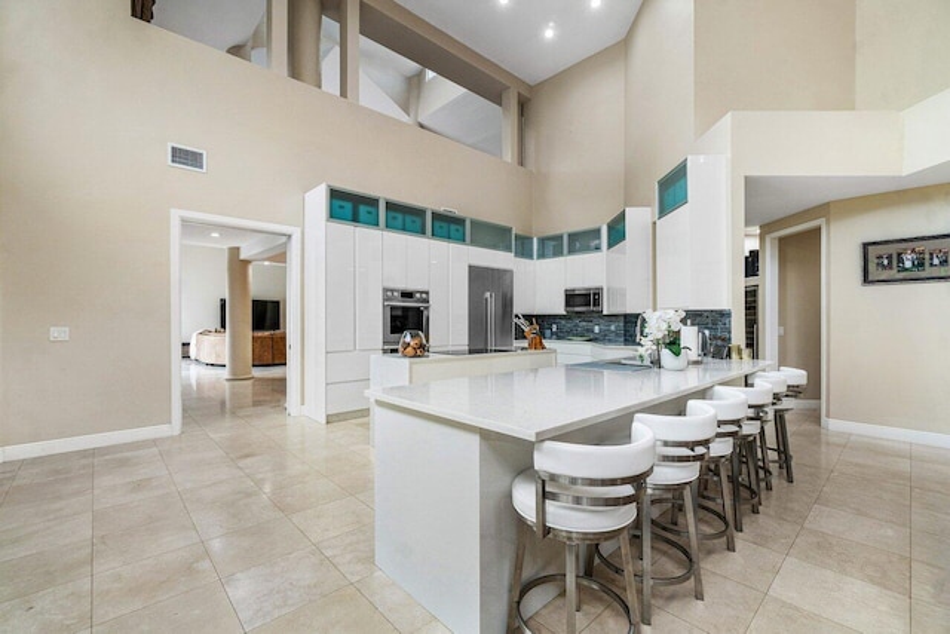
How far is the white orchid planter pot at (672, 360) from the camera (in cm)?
301.6
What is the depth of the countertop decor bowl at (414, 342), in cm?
381.8
